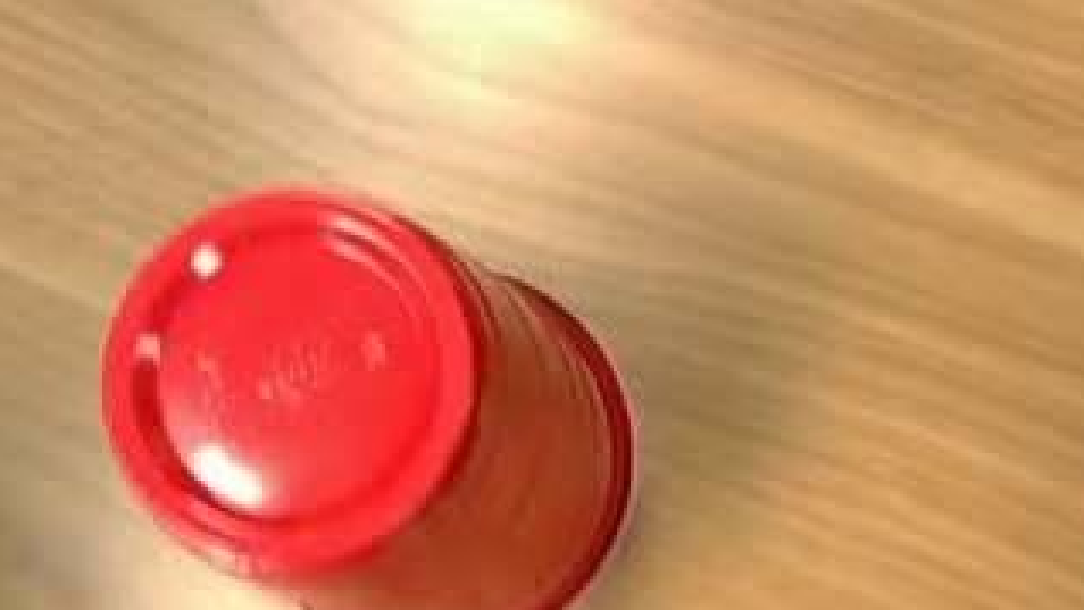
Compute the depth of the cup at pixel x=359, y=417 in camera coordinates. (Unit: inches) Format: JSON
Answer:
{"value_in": 8.1}
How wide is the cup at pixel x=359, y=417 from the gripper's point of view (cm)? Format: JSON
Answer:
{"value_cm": 6.0}
